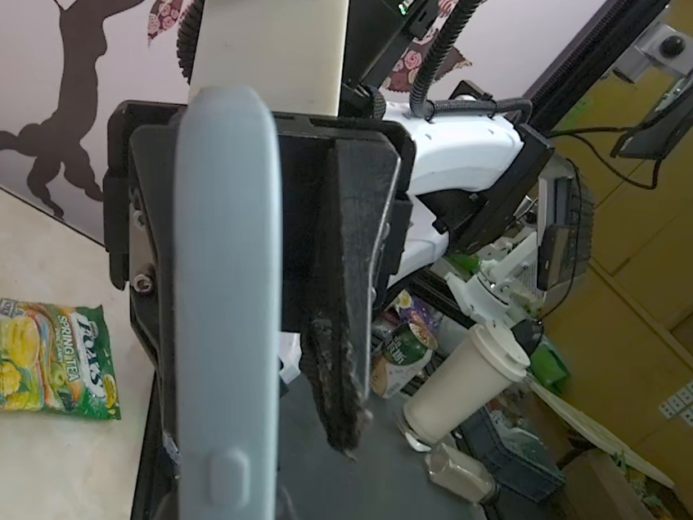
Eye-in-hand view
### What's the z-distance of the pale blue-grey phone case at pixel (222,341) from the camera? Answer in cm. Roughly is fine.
6 centimetres

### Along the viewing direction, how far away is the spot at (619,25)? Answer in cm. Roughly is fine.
74 centimetres

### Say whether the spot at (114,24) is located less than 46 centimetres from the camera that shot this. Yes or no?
No

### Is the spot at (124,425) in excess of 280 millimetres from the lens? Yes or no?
Yes

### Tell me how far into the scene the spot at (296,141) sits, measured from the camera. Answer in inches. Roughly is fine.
6 inches

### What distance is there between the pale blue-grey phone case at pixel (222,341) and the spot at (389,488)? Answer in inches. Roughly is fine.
30 inches

